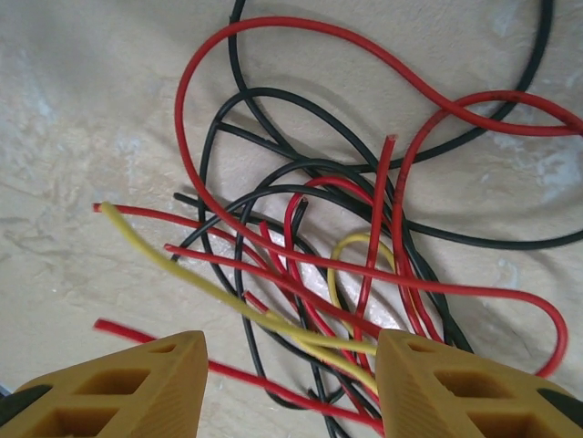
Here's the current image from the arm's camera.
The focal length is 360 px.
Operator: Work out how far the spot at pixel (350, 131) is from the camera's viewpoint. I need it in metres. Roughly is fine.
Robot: 0.13 metres.
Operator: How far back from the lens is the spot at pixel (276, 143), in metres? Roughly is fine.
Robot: Its depth is about 0.14 metres.
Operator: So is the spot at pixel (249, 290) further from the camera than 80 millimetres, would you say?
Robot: Yep
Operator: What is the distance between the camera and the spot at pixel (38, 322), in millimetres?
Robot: Somewhere near 225 millimetres.
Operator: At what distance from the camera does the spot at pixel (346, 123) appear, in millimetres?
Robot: The depth is 135 millimetres.
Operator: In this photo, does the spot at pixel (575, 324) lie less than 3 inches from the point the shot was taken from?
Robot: Nope
